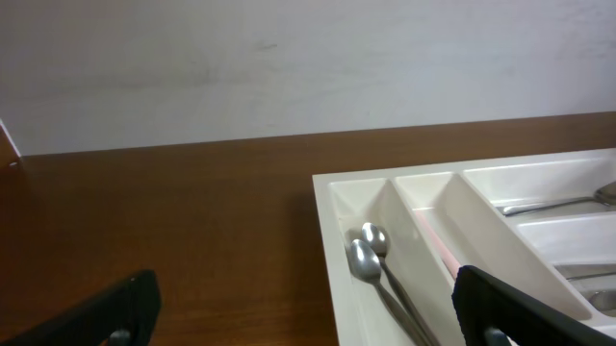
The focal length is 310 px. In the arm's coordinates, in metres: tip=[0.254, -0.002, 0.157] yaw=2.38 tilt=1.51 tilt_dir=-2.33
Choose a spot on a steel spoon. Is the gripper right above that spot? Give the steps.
Steel spoon: at (372, 232)
Where the gripper would land: below the picture
Offset right in the picture ≈ 0.059 m
Offset up in the picture ≈ 0.190 m
Picture right, in the arm's axes = (cos(yaw), sin(yaw)) = (cos(2.38), sin(2.38)) = (-0.724, 0.690)
Picture up, in the arm's axes = (-sin(yaw), cos(yaw)) = (-0.690, -0.724)
Move = offset right × picture right + offset up × picture up = 0.059 × (-0.724, 0.690) + 0.190 × (-0.690, -0.724) = (-0.174, -0.097) m
Goal = tip + move = (0.254, -0.002) + (-0.174, -0.097) = (0.080, -0.099) m
Distance to move = √((-0.174)² + (-0.097)²) = 0.199 m
Lined up (within 0.02 m)? 0.199 ≥ 0.02, so no
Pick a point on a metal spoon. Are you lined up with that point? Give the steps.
Metal spoon: at (526, 208)
Where the gripper would land: below the picture
Offset right in the picture ≈ 0.259 m
Offset up in the picture ≈ 0.247 m
Picture right, in the arm's axes = (cos(yaw), sin(yaw)) = (cos(2.38), sin(2.38)) = (-0.724, 0.690)
Picture up, in the arm's axes = (-sin(yaw), cos(yaw)) = (-0.690, -0.724)
Move = offset right × picture right + offset up × picture up = 0.259 × (-0.724, 0.690) + 0.247 × (-0.690, -0.724) = (-0.358, 0.000) m
Goal = tip + move = (0.254, -0.002) + (-0.358, 0.000) = (-0.104, -0.002) m
Distance to move = √((-0.358)² + 0.000²) = 0.358 m
Lined up (within 0.02 m)? 0.358 ≥ 0.02, so no
